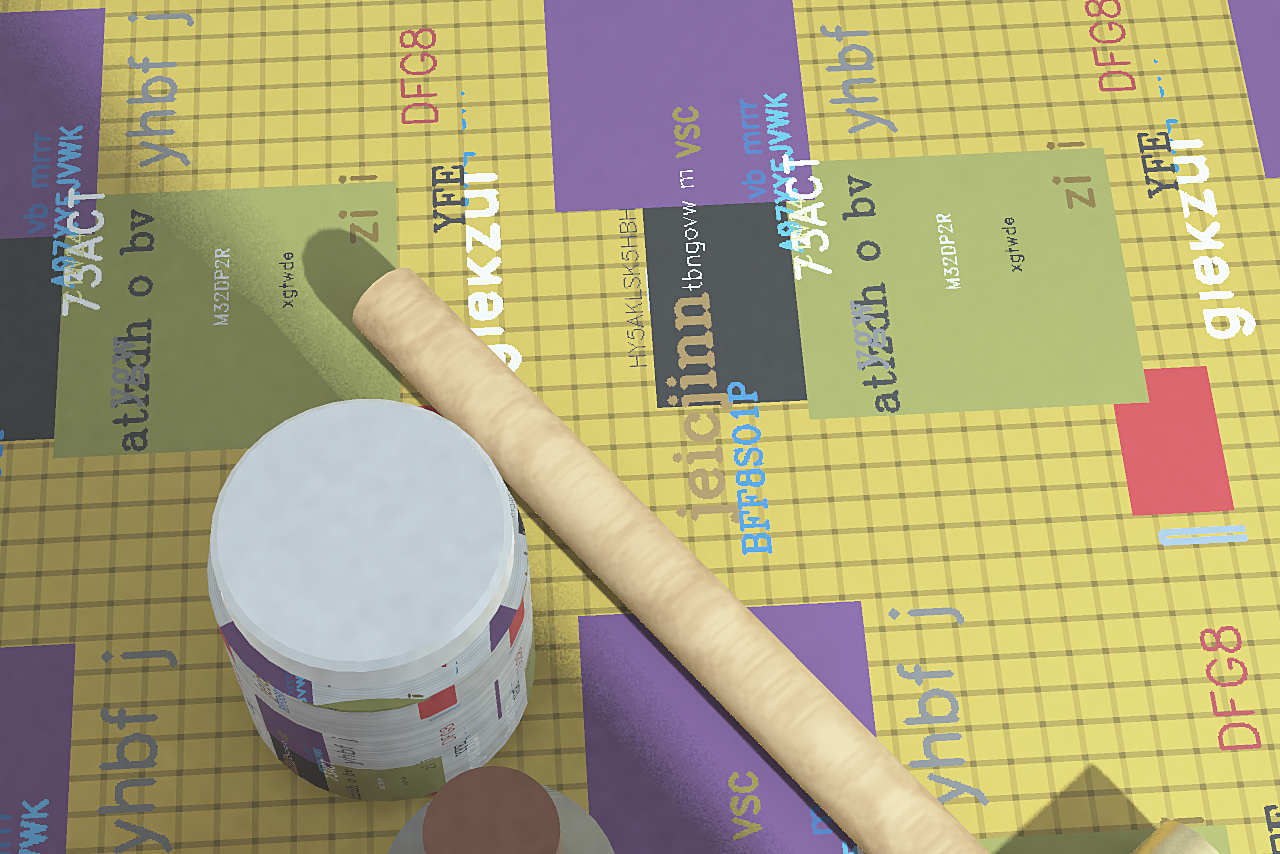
**From this vantage point, how far off is the jar at pixel [374, 598]? In centimetres, please. No need to be exact. Use a full sentence.**
Measured from the camera, the jar at pixel [374, 598] is 62 centimeters away.

**how far the jar at pixel [374, 598] from pixel [738, 519]
In centimetres, please. No need to be exact. Use a full sentence.**
The 3D distance between the jar at pixel [374, 598] and pixel [738, 519] comes to 15 centimeters.

**In this photo, does pixel [738, 519] lie less than 100 centimeters from the point the shot was taken from?**
Yep.

**How far off is pixel [390, 332] from pixel [479, 759]? In centimetres, please. No need to be exact. Use a full sentence.**
Pixel [479, 759] and pixel [390, 332] sit about 14 centimeters from each other.

